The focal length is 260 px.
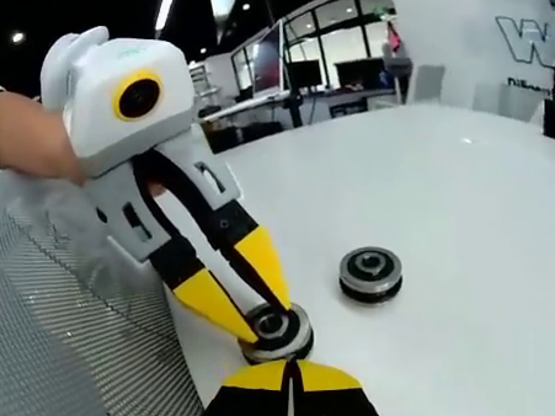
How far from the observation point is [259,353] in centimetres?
11.8

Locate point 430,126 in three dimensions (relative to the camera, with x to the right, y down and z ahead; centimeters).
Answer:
(38.9, -22.1, 56.9)

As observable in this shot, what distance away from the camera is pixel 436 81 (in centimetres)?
143.1

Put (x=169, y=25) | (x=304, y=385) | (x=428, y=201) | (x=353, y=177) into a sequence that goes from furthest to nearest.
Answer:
(x=169, y=25)
(x=353, y=177)
(x=428, y=201)
(x=304, y=385)

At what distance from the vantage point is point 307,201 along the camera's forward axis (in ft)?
0.99

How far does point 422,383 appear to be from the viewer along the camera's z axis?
9.4 cm

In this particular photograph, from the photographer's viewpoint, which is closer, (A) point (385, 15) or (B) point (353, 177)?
(B) point (353, 177)

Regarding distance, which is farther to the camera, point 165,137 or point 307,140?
point 307,140

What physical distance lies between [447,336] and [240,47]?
5.46 metres

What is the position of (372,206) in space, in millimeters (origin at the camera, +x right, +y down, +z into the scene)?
(99, -3, 262)

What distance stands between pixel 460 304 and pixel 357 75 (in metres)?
3.41

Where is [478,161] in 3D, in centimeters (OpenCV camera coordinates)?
(32.0, -8.3, 32.4)

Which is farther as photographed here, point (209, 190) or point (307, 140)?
point (307, 140)

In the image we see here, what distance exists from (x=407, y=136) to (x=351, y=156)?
0.19 meters

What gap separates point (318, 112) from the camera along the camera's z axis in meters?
2.09

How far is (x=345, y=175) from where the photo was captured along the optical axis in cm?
35.3

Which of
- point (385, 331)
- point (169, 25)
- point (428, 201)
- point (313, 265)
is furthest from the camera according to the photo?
point (169, 25)

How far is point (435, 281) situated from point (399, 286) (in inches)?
1.29

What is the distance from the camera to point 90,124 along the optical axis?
0.09 m

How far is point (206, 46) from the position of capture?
427.0 cm

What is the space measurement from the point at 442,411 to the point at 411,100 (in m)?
1.79

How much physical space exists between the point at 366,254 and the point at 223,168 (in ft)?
0.35

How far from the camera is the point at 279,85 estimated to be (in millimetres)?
729
